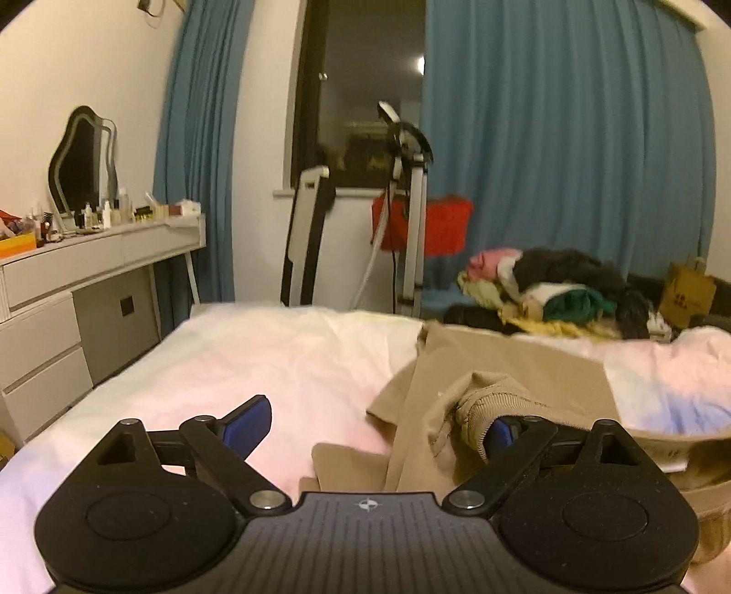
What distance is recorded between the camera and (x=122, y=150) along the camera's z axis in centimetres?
116.9

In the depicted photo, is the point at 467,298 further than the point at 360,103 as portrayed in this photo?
No

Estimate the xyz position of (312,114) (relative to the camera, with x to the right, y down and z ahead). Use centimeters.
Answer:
(-30.1, -107.7, 153.8)

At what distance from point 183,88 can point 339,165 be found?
0.99m

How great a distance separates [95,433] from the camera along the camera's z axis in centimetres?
20.9

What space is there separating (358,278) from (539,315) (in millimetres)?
869

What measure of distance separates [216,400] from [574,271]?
1.15 m

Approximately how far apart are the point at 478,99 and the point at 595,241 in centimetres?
84.9

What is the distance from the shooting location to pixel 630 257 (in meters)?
1.30

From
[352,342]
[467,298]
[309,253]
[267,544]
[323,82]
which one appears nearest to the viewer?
[267,544]

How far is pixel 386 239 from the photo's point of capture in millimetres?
1170

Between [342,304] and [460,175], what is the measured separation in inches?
32.57

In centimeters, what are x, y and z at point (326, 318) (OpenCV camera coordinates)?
(-6.3, -0.2, 49.8)

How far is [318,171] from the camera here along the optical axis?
1.03m

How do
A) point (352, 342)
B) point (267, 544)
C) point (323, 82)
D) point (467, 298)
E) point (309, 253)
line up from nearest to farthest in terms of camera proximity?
point (267, 544), point (352, 342), point (309, 253), point (467, 298), point (323, 82)

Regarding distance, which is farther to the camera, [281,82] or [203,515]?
[281,82]

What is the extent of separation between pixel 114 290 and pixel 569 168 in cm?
220.4

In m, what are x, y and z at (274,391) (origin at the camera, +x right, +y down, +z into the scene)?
(-0.094, 0.070, 0.324)

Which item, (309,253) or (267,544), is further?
(309,253)

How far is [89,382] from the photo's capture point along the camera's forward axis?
81.4cm

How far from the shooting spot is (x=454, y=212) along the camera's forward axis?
1.08 m

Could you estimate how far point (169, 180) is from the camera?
4.787ft

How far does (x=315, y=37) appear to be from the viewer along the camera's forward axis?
4.471ft
